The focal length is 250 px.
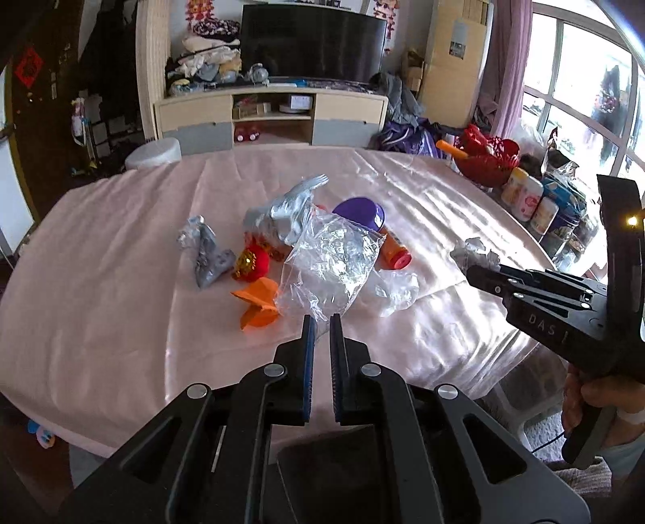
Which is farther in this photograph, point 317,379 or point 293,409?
point 317,379

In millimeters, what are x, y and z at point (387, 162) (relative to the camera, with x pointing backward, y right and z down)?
(-544, 152, -230)

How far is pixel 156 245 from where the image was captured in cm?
27.0

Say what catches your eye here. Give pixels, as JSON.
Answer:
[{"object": "clear plastic bag", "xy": [326, 268]}]

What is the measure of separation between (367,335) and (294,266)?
4.71 inches

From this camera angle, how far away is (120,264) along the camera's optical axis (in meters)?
0.238

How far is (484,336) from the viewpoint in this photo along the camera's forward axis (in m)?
0.223

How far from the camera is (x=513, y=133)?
1.264 meters

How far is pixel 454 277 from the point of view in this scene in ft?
0.936

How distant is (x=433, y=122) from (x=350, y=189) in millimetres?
1713

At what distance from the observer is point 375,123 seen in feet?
4.846

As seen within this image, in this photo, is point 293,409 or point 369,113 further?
point 369,113

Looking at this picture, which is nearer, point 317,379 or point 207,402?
point 207,402

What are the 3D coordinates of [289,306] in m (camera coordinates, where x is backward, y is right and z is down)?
(-0.133, -0.018, 0.025)

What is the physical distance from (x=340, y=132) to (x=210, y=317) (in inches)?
61.21

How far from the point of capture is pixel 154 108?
1014 mm

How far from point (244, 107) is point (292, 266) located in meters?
1.562

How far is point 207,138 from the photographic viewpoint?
1273 mm
